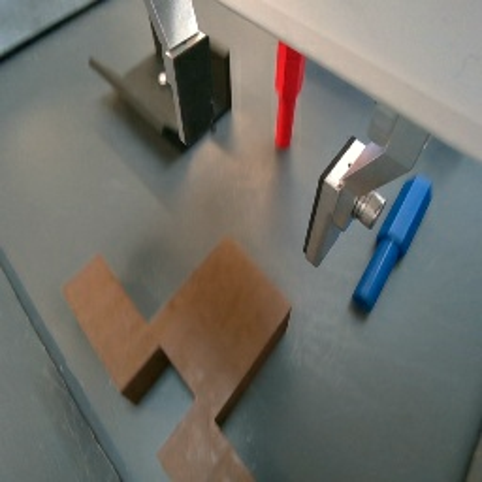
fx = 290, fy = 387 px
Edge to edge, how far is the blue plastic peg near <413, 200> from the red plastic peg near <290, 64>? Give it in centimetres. Approximately 10 cm.
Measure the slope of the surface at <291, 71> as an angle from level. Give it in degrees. Approximately 90°.
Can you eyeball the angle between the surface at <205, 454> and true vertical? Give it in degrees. Approximately 88°.
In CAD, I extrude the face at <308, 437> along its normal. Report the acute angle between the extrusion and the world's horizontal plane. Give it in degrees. Approximately 90°.
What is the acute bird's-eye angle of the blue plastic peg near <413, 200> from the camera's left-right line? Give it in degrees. Approximately 50°.
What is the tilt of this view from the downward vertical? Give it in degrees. Approximately 33°.
